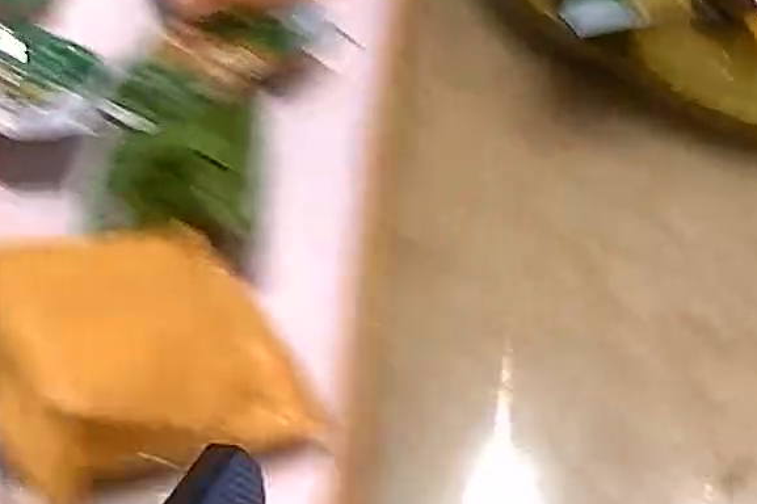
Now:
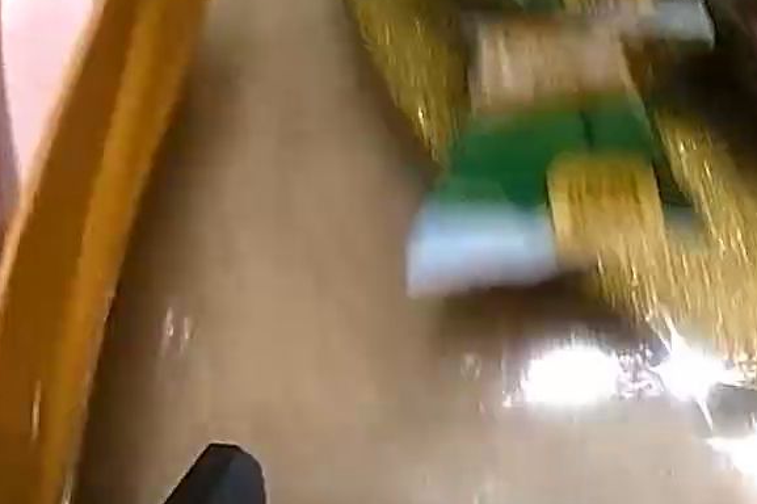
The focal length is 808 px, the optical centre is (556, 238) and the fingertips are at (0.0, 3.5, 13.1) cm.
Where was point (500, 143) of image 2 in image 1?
out of view
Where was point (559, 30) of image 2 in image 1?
out of view
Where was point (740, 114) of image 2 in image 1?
[706, 13]
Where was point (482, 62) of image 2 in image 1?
out of view
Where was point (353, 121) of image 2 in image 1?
[485, 19]
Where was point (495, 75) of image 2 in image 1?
out of view
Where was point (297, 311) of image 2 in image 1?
[471, 108]
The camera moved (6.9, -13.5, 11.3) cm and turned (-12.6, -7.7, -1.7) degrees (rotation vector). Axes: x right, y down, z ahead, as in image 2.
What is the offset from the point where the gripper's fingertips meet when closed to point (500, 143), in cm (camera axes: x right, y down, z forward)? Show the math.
Same point in image 1: out of view, so can't triangulate
Depth ≈ 13.6 cm
Right of the camera = (x - centre x) · depth / focal length = (500 - 556) · 13.6 / 808 = -0.9 cm
Down from the camera = (y - centre y) · depth / focal length = (143 - 238) · 13.6 / 808 = -1.6 cm
From the fingertips = (right, down, depth) - fingertips = (-0.9, -1.6, 13.6) - (0.0, 3.5, 13.1) = (-0.9, -5.1, 0.5) cm
Between the fingers? no
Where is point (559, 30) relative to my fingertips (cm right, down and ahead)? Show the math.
Same point in image 1: out of view, so can't triangulate
Depth ≈ 14.4 cm
Right of the camera = (x - centre x) · depth / focal length = (559 - 556) · 14.4 / 808 = 0.1 cm
Down from the camera = (y - centre y) · depth / focal length = (30 - 238) · 14.4 / 808 = -3.7 cm
From the fingertips = (right, down, depth) - fingertips = (0.1, -3.7, 14.4) - (0.0, 3.5, 13.1) = (0.1, -7.2, 1.3) cm
Between the fingers? no
